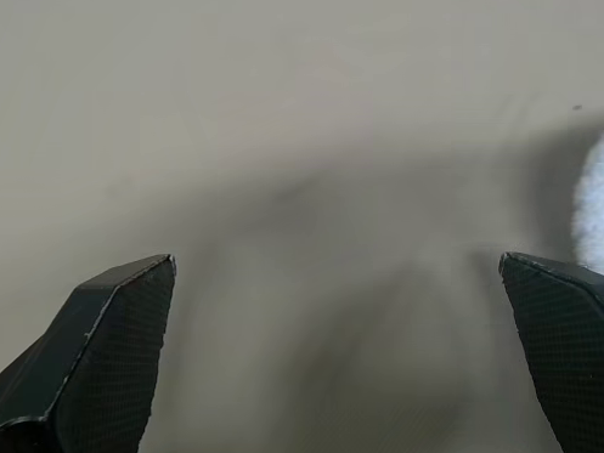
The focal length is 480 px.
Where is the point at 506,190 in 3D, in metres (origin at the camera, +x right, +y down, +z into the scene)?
(0.054, -0.010, 0.128)

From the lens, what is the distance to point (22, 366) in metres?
0.062

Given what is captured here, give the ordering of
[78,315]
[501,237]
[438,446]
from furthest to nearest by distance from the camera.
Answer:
[501,237]
[438,446]
[78,315]

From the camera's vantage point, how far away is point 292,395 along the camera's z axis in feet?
0.357

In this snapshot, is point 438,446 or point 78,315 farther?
point 438,446

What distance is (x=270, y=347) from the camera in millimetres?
115

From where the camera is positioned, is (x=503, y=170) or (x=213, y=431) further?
(x=503, y=170)

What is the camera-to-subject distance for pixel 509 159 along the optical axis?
0.432ft

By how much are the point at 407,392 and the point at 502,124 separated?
0.268ft

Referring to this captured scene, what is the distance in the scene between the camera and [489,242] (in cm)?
12.1

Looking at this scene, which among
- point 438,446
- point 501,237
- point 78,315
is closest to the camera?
point 78,315

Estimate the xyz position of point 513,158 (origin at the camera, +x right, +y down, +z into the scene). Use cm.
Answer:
(5.8, -1.9, 13.2)

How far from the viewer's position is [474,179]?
0.131m

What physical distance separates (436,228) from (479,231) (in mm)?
11

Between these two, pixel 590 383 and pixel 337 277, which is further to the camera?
pixel 337 277

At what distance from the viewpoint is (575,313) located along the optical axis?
76 mm

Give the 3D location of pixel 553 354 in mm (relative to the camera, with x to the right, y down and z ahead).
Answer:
(43, 22, 82)

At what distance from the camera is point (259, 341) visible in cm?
11.5

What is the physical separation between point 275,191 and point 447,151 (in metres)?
0.050

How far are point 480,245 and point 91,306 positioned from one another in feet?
0.302

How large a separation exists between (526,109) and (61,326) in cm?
13.2

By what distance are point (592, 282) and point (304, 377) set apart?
6.3 centimetres

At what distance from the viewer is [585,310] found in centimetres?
7.3
